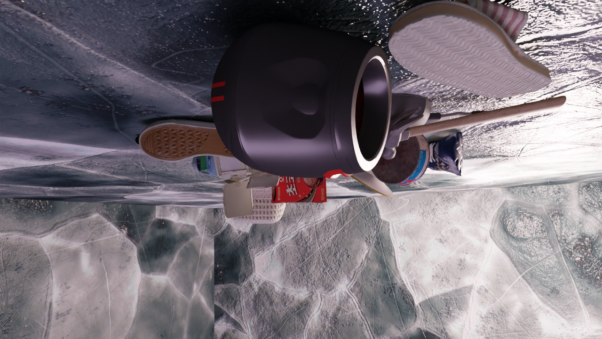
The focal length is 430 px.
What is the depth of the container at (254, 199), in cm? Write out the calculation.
Edges: (223, 203), (285, 204)
Real size across the line of sight: about 18.2 cm
Size in the image = sqrt((285 - 223)^2 + (204 - 203)^2) = 62 px
Distance from the camera = focal length * real size / size in the image = 430 * 18.2 / 62 = 126.2 cm
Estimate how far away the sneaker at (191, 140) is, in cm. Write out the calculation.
Edges: (138, 143), (220, 137)
Real size across the line of sight: about 16.4 cm
Size in the image = sqrt((220 - 138)^2 + (143 - 137)^2) = 82 px
Distance from the camera = focal length * real size / size in the image = 430 * 16.4 / 82 = 86.0 cm
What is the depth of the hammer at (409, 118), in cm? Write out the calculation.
Edges: (381, 154), (566, 97)
Real size across the line of sight: about 34.0 cm
Size in the image = sqrt((566 - 381)^2 + (154 - 97)^2) = 194 px
Distance from the camera = focal length * real size / size in the image = 430 * 34.0 / 194 = 75.4 cm
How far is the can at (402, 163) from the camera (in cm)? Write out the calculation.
Edges: (379, 180), (426, 140)
Real size across the line of sight: about 13.5 cm
Size in the image = sqrt((426 - 379)^2 + (180 - 140)^2) = 62 px
Distance from the camera = focal length * real size / size in the image = 430 * 13.5 / 62 = 93.6 cm
